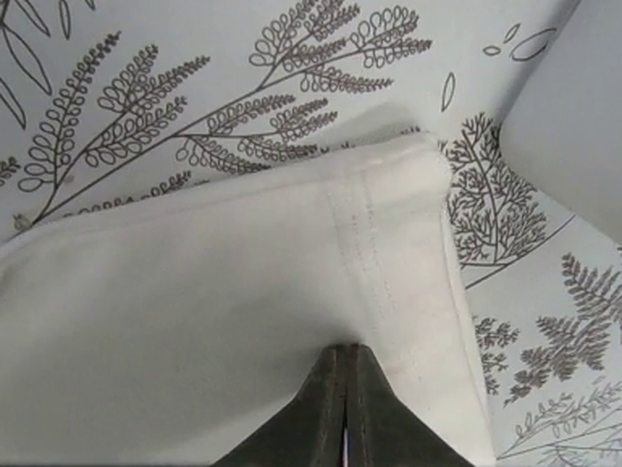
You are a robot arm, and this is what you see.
* **more distant: the point at (383, 233) or the point at (238, 139):** the point at (383, 233)
* **the point at (128, 123) observed depth:** 10.5 centimetres
* **the point at (390, 252) camera depth:** 13.8 centimetres
* **distance the point at (383, 233) to the point at (299, 118):** 3.3 centimetres
* **distance from camera to the point at (403, 42):** 11.7 centimetres
* **the point at (419, 189) z-depth:** 13.2 centimetres
* **the point at (299, 118) z-depth:** 11.7 centimetres
